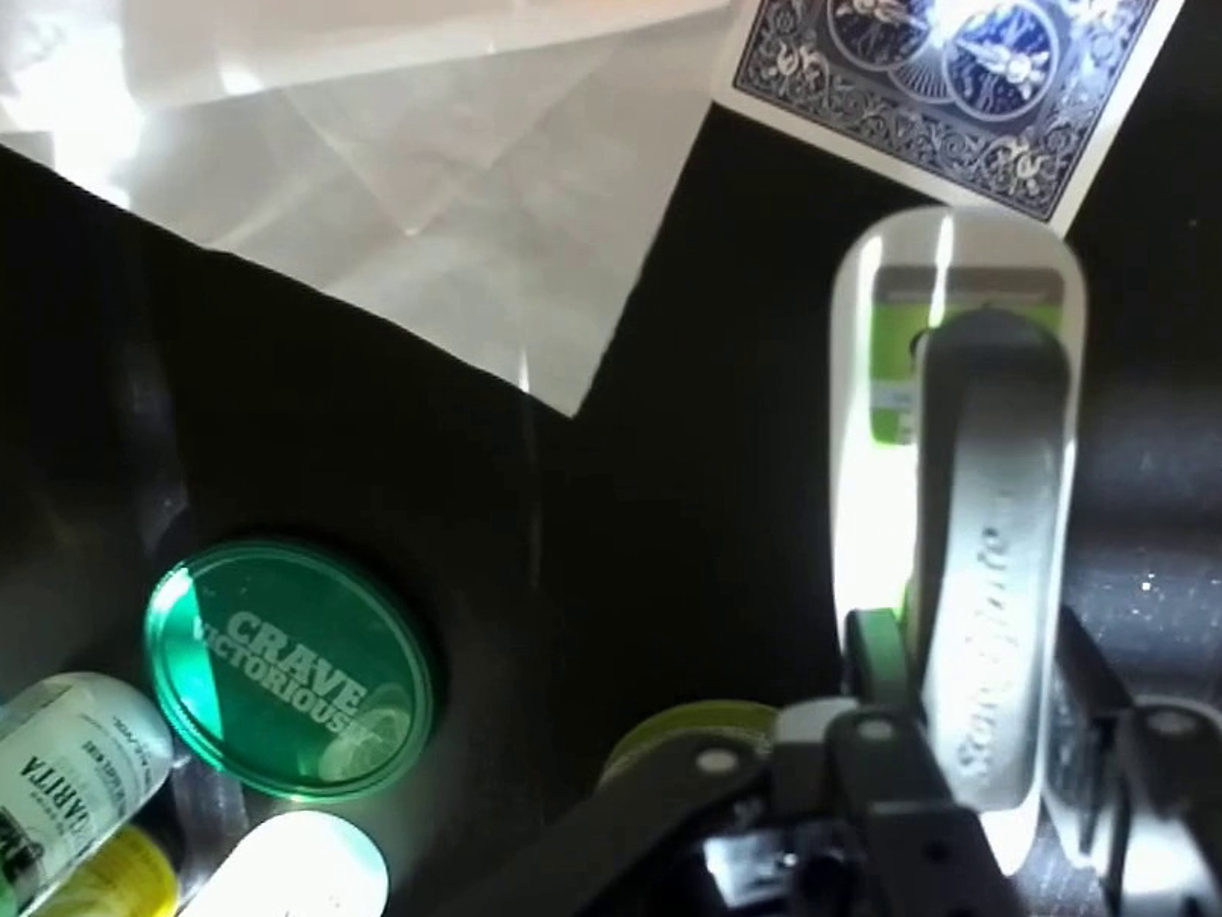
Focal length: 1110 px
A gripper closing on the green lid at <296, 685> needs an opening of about 0.088 m.
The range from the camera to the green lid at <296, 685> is 0.330 m.
